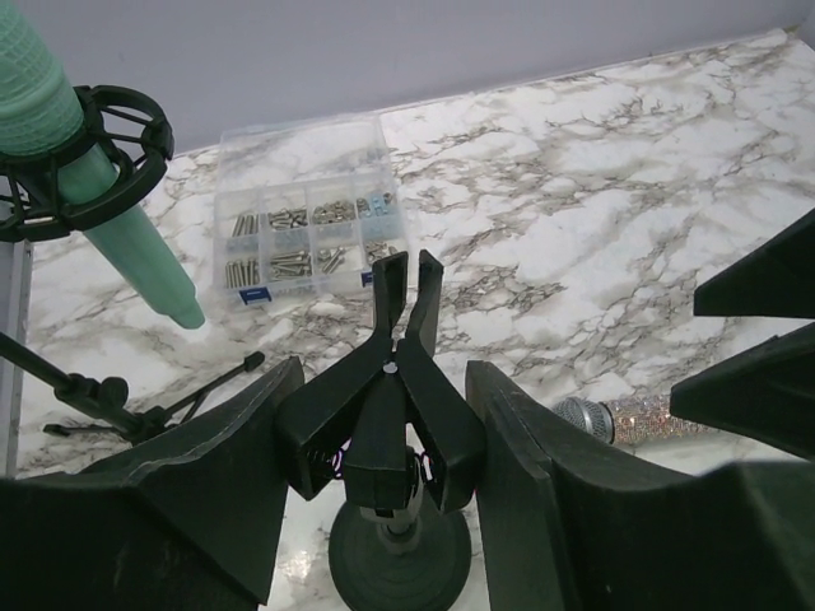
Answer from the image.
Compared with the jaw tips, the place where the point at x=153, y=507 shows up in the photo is lower.
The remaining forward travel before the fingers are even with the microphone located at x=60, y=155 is 11 centimeters.
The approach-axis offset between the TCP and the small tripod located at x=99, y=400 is 8 centimeters.
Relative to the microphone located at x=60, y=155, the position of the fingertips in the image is lower.
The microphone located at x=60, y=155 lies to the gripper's left.
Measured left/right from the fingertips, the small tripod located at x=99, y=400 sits 19 centimeters to the left.
